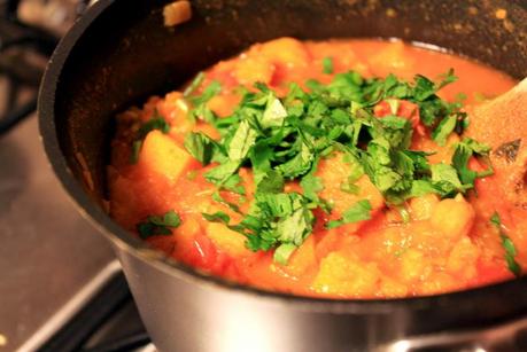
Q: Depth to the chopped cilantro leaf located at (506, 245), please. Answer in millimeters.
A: It's 417 millimeters away.
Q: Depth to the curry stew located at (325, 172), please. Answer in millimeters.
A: It's 426 millimeters away.
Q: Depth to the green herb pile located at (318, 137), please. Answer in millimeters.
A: It's 433 millimeters away.
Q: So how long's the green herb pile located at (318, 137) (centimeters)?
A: Looks like 11.8 centimeters.
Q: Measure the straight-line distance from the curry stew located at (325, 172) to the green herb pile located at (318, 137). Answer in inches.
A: About 0.7 inches apart.
